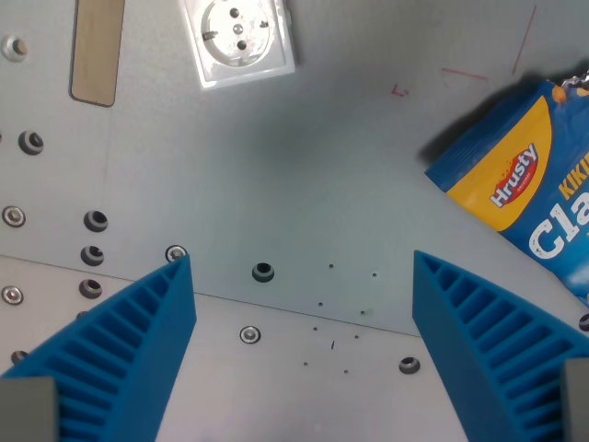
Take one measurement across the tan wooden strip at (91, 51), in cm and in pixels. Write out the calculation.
True size ≈ 3.2 cm
Opposite edges: (72, 49), (118, 54)
Apparent size = √((118 - 72)² + (54 - 49)²) = 46 px
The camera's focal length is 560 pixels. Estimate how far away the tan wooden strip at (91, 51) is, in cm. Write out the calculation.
Depth = focal length × true size / apparent size = 560 × 3.2 / 46 = 39.0 cm
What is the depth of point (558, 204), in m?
0.396
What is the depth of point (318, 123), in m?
0.406
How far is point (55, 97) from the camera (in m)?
0.397
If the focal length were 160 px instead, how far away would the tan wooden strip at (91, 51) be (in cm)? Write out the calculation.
Depth = focal length × true size / apparent size = 160 × 3.2 / 46 = 11.1 cm
